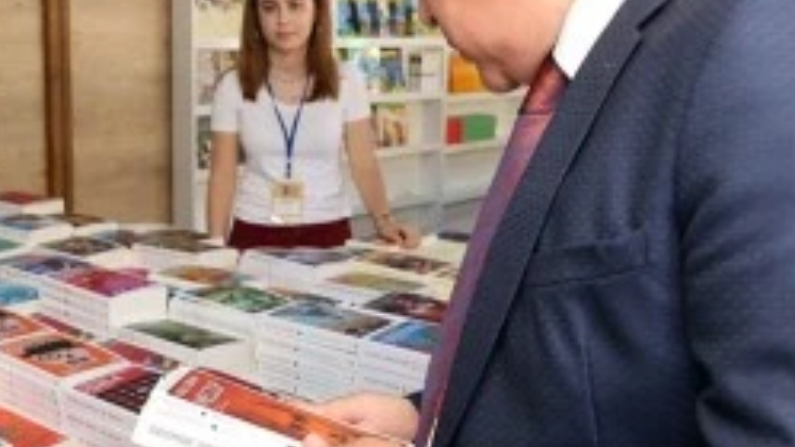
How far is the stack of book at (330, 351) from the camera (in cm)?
205.5
